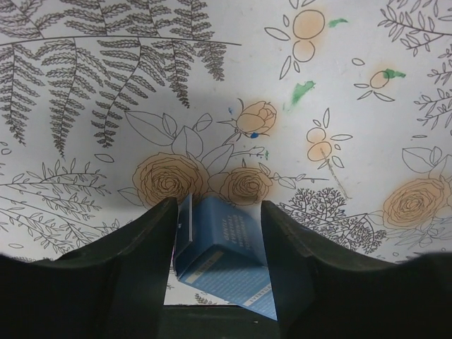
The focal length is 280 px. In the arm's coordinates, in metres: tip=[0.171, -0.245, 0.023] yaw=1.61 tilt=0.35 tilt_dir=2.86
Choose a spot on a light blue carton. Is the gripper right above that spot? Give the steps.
Light blue carton: at (219, 259)
Where the gripper would land: (217, 205)
Gap right in the picture ≈ -0.003 m
Gap up in the picture ≈ -0.006 m
Picture right, in the arm's axes = (cos(yaw), sin(yaw)) = (cos(1.61), sin(1.61)) = (-0.039, 0.999)
Picture up, in the arm's axes = (-sin(yaw), cos(yaw)) = (-0.999, -0.039)
Move = gap right * picture right + gap up * picture up = -0.003 * (-0.039, 0.999) + (-0.006) * (-0.999, -0.039) = (0.006, -0.003) m
New position = tip + move = (0.171, -0.245) + (0.006, -0.003) = (0.177, -0.248) m
Distance to move = sqrt(0.006^2 + (-0.003)^2) = 0.007 m
Lined up (within 0.02 m)? 0.007 < 0.02, so yes
